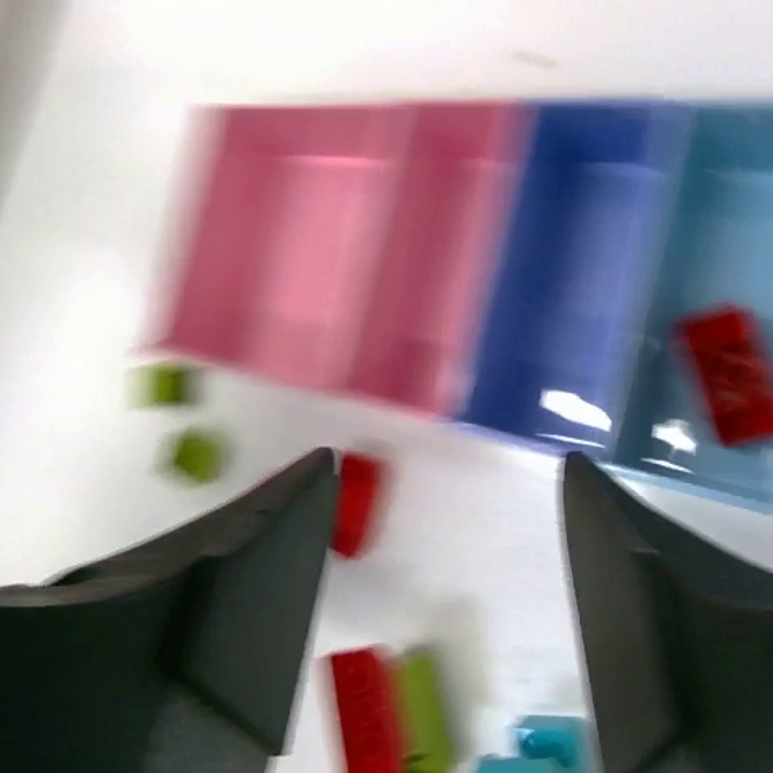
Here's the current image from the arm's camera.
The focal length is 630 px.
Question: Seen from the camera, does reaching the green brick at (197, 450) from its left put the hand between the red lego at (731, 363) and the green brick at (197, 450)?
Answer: no

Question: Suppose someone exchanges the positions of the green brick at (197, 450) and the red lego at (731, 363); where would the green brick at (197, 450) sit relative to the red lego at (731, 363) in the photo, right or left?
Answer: right

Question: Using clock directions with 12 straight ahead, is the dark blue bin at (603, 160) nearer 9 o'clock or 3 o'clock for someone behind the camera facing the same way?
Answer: 3 o'clock

